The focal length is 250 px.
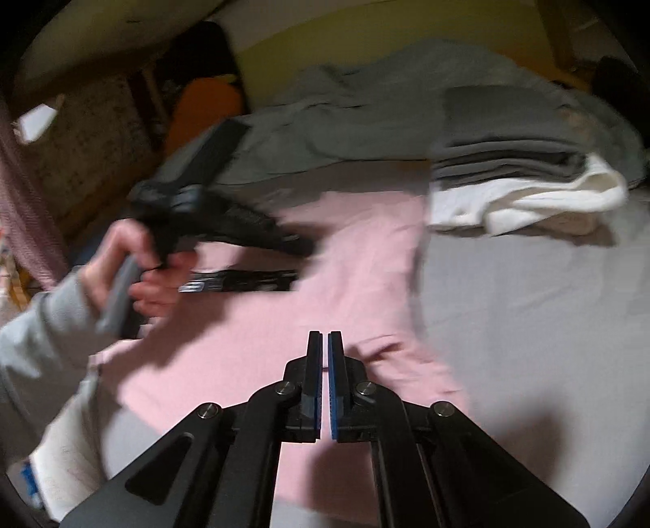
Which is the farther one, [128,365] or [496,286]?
[128,365]

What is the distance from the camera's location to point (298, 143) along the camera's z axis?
21.84 inches

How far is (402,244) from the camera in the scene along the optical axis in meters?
0.212

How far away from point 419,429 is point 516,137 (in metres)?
0.236

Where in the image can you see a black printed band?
[240, 281]

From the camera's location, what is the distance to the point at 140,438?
0.455 feet

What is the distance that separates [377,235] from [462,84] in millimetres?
557

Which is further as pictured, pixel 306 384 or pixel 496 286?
pixel 496 286

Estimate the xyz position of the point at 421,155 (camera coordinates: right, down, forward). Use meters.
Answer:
(0.179, -0.219, 0.403)

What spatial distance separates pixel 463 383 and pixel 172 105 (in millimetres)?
1560

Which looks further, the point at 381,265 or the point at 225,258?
the point at 225,258

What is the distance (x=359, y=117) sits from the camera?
464mm

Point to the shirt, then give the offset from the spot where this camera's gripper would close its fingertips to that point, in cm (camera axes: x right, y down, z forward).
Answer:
(349, 284), offset (1.9, -2.8, 7.0)

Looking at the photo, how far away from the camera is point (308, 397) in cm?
7.7

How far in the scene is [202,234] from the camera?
167mm

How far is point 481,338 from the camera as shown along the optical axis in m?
0.129

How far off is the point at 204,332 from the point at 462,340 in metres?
0.213

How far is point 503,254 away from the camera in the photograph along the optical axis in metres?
0.168

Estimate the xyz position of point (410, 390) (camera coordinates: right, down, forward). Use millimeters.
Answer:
(46, 63, 120)
